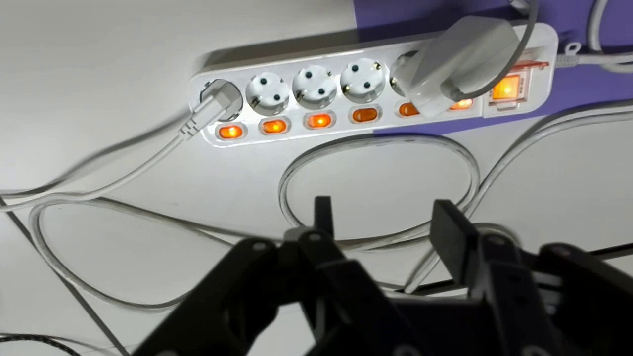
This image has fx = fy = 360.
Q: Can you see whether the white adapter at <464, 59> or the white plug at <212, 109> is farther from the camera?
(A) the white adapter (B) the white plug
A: B
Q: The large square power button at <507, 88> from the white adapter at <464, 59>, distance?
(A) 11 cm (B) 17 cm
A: A
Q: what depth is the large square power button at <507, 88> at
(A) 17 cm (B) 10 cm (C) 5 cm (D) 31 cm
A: D
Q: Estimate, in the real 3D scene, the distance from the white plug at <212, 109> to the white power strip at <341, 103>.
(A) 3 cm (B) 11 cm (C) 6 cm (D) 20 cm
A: B
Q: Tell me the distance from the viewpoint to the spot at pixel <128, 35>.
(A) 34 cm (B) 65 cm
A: A
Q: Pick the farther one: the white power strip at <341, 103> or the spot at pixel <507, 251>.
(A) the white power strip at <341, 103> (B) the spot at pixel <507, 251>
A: A
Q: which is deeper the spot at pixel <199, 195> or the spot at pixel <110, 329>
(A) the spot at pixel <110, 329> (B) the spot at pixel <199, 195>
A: A
